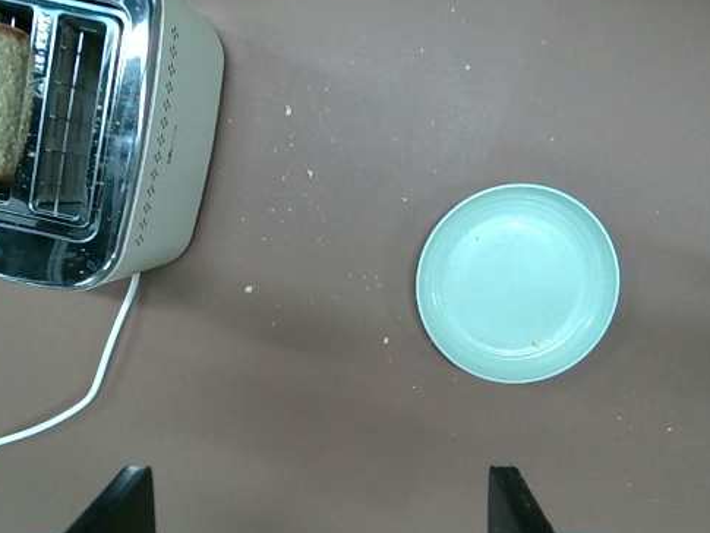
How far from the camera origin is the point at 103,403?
612 millimetres

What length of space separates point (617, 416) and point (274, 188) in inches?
16.80

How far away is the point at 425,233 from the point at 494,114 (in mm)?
135

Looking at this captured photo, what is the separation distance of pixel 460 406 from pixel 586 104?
0.33 metres

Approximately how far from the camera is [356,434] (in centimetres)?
60.4

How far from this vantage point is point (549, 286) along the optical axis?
568 millimetres

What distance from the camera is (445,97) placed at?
1.825 ft

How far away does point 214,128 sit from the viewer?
553 mm

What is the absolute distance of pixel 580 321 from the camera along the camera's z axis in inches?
22.32

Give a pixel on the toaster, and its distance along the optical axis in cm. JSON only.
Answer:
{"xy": [179, 128], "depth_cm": 46.0}

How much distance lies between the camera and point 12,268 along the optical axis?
0.41m

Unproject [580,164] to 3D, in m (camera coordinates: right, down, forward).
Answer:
(0.223, -0.101, 0.558)

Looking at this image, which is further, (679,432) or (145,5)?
(679,432)

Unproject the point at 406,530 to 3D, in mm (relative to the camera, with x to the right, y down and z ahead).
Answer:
(56, 288, 616)

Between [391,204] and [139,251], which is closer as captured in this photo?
[139,251]

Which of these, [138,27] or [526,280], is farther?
[526,280]

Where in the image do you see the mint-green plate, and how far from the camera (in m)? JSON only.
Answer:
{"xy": [520, 284], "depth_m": 0.569}

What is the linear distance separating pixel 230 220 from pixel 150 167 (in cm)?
16.7

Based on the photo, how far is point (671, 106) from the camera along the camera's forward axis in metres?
0.55
